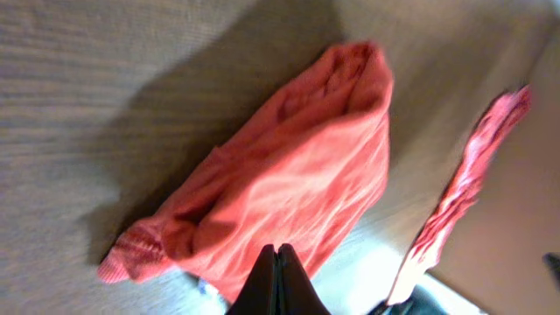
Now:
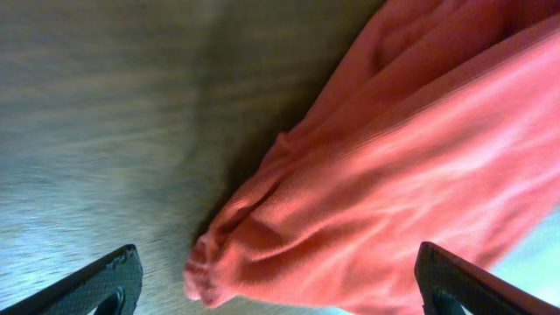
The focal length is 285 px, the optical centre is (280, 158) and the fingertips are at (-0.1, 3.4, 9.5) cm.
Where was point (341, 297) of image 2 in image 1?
[240, 272]
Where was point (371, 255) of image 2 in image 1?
[262, 239]
